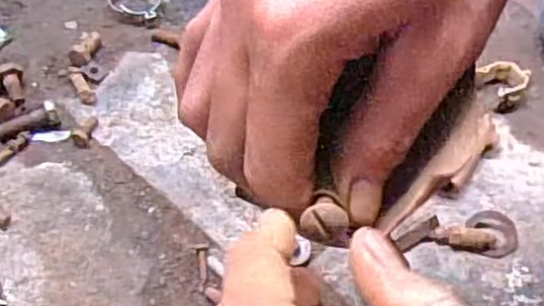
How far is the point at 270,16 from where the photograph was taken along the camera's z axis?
16.9 centimetres

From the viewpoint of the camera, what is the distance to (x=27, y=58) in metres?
0.454

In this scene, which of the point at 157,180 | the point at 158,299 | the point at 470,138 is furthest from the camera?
the point at 157,180

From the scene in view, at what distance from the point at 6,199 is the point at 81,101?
0.263ft

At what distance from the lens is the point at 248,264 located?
0.161m

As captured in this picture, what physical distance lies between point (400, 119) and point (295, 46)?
0.039 m

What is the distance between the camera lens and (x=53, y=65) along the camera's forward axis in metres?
0.451

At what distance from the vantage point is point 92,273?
0.365 m

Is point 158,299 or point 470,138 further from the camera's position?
point 158,299

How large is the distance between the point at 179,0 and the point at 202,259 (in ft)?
0.675

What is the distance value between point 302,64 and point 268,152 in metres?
0.026

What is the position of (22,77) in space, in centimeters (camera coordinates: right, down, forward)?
(-16.4, -5.0, 44.3)

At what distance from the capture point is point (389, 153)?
0.631 feet

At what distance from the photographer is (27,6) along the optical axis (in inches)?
19.05

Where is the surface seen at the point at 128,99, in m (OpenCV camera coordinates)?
(-0.092, -0.034, 0.434)

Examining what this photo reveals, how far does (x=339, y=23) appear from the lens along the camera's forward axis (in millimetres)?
167

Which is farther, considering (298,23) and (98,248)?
(98,248)

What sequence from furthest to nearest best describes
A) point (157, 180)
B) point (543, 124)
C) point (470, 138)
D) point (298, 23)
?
point (543, 124), point (157, 180), point (470, 138), point (298, 23)

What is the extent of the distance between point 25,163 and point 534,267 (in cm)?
29.3

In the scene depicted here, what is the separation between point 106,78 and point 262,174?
28.2 cm

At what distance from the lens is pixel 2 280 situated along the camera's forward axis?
0.358 metres

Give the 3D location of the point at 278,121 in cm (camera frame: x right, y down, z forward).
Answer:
(0.2, -0.8, 17.7)

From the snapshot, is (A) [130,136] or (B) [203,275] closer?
(B) [203,275]
